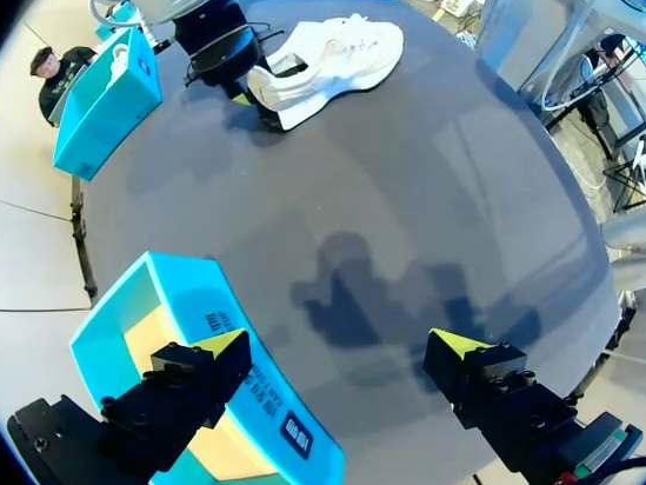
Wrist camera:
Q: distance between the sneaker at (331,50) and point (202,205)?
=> 299 mm
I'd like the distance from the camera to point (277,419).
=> 230 mm
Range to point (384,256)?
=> 320 mm
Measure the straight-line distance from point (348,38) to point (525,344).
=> 539 mm
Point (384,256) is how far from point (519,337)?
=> 263 mm
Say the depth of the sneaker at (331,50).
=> 261 mm
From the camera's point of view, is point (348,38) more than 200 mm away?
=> yes
